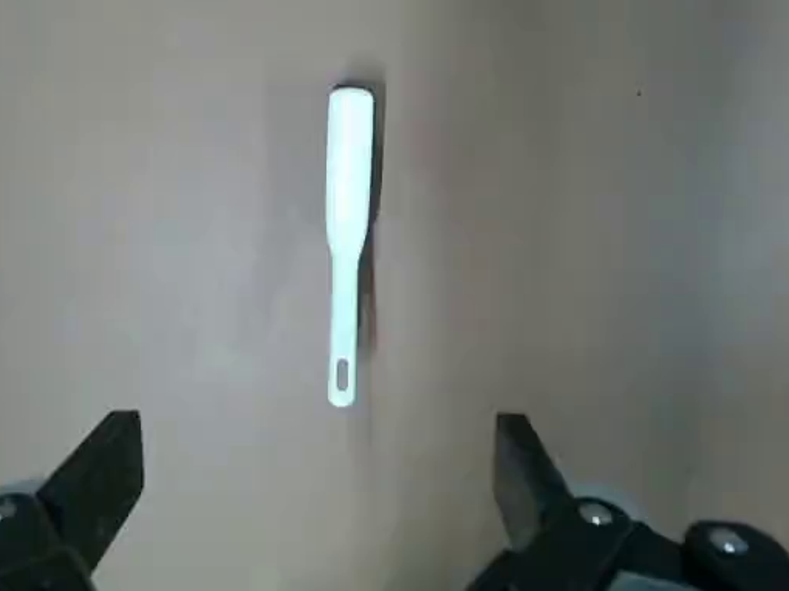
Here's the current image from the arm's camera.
What's the approach distance from the fingertips to the brush at <347, 239> (inches)? Answer: In the gripper's forward direction, the gap from the tips to the brush at <347, 239> measures 15.1 inches.
